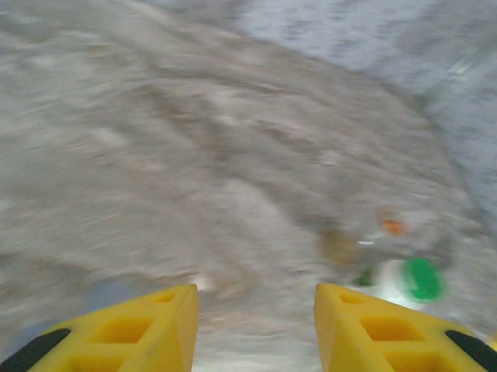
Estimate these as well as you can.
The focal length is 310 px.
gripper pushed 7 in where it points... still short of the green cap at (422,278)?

No.

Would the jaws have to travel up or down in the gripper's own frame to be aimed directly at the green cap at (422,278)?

Down.

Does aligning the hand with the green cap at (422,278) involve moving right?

Yes.

